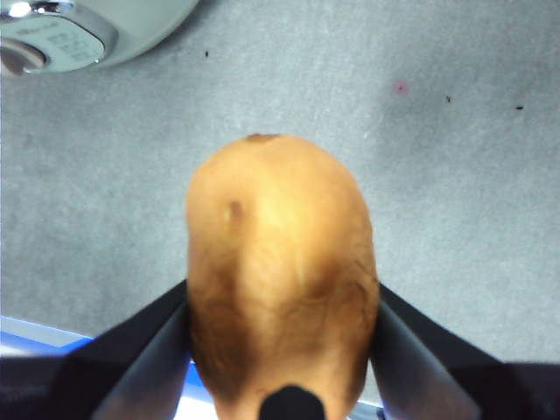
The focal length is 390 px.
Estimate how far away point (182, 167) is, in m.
0.34
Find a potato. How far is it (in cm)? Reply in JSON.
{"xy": [283, 284], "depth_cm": 8.3}
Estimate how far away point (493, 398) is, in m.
0.07
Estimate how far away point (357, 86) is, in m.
0.32
